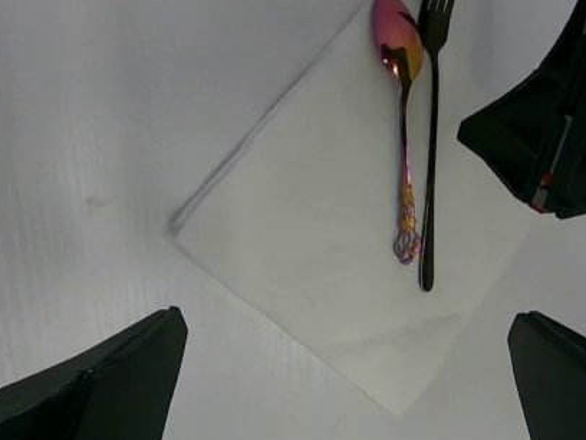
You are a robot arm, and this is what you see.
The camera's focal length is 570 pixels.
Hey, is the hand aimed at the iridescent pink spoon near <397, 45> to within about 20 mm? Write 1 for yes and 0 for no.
0
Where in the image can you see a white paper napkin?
<315, 225>
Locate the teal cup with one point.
no teal cup visible
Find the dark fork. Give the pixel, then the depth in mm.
<431, 124>, 357 mm
